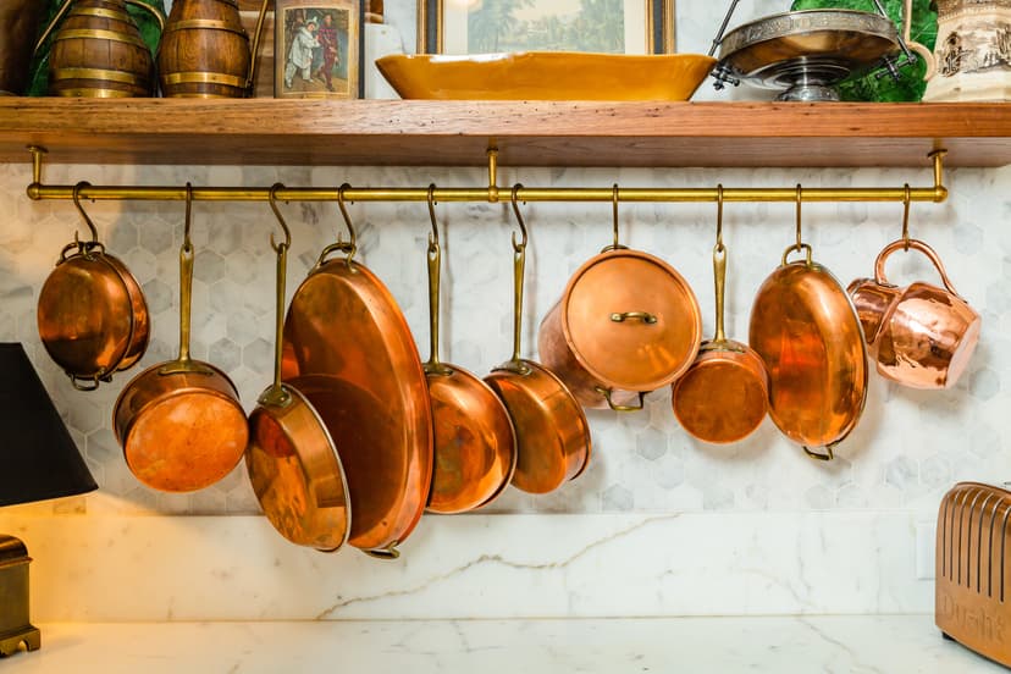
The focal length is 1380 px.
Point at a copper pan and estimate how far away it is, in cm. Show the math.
Location: (365, 394)
Opposite edges: (343, 186), (394, 556)
Size in pixels = sqrt((394 - 343)**2 + (556 - 186)**2) = 373 px
Real size ~ 45.6 cm
Distance from the camera = focal length * real size / size in pixels = 1380 * 45.6 / 373 = 168.7 cm
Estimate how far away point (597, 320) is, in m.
1.731
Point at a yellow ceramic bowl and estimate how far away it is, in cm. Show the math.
Location: (545, 76)
Opposite edges: (384, 76), (711, 68)
Size in pixels = sqrt((711 - 384)**2 + (76 - 68)**2) = 327 px
Real size ~ 39.4 cm
Distance from the camera = focal length * real size / size in pixels = 1380 * 39.4 / 327 = 166.3 cm
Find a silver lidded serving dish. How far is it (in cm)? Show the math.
Location: (805, 51)
Opposite edges: (717, 66), (898, 37)
Size in pixels = sqrt((898 - 717)**2 + (66 - 37)**2) = 183 px
Real size ~ 22.2 cm
Distance from the camera = focal length * real size / size in pixels = 1380 * 22.2 / 183 = 167.4 cm
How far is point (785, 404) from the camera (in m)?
1.786
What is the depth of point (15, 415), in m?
1.677
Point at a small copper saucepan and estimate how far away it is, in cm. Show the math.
Location: (293, 448)
Opposite edges: (271, 188), (308, 543)
Size in pixels = sqrt((308 - 271)**2 + (543 - 188)**2) = 357 px
Real size ~ 43.0 cm
Distance from the camera = focal length * real size / size in pixels = 1380 * 43.0 / 357 = 166.2 cm
